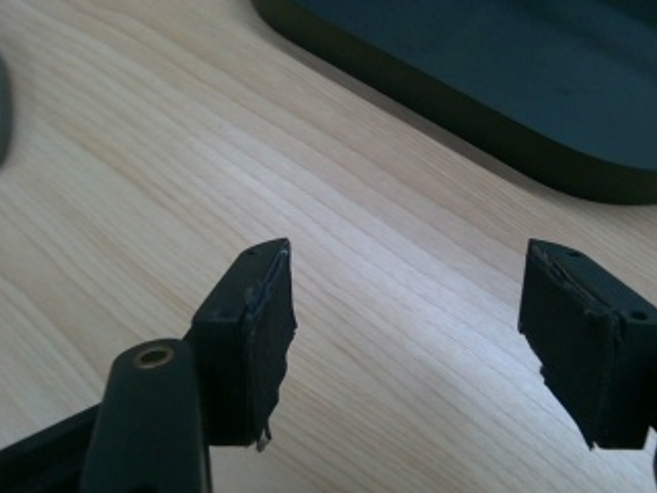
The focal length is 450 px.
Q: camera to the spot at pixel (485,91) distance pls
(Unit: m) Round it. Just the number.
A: 0.21
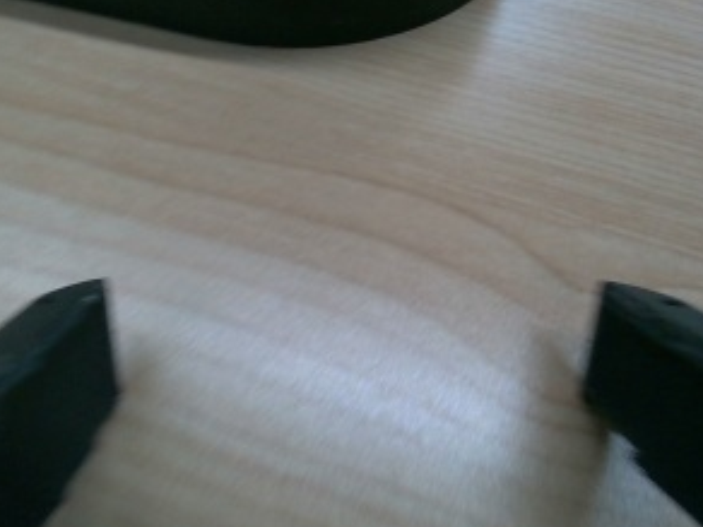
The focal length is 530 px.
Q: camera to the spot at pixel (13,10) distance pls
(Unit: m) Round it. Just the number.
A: 0.14
